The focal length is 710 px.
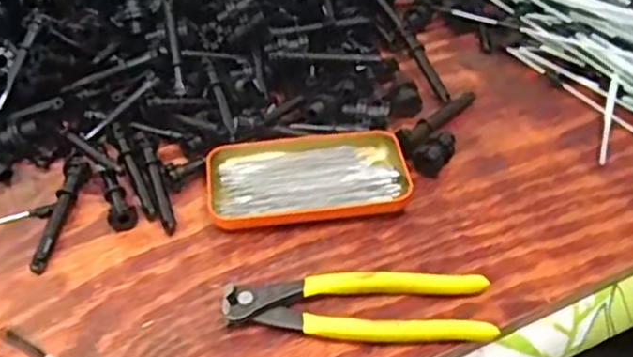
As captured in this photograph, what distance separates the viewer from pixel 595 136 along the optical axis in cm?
56.6

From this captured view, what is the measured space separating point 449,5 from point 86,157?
36.2 cm

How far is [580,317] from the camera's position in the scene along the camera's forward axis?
473mm

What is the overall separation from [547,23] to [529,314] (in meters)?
0.289

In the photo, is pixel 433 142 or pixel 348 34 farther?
pixel 348 34

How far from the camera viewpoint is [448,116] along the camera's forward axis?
1.939 ft

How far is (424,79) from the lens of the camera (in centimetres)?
60.8

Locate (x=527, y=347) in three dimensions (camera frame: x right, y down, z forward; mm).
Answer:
(136, 109, 462)

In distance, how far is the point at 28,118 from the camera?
54.5cm

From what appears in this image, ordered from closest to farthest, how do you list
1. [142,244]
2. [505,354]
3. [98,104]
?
[505,354] → [142,244] → [98,104]

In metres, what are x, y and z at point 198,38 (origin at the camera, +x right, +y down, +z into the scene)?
(-0.103, -0.121, 0.617)

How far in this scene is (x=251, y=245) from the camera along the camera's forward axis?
498mm

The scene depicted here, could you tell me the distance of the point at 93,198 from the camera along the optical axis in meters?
0.529

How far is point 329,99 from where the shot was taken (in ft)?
1.893

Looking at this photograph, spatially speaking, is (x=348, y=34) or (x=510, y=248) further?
(x=348, y=34)

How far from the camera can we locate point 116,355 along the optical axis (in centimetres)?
43.5

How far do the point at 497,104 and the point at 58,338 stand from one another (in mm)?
389

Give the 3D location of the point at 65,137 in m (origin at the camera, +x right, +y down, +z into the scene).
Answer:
(-0.194, -0.031, 0.546)

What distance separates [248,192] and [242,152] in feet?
0.119

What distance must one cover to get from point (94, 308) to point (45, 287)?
41 millimetres

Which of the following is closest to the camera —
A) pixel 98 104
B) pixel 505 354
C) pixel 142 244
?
pixel 505 354

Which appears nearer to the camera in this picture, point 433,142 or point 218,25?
point 433,142

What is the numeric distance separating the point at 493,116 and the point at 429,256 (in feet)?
0.525
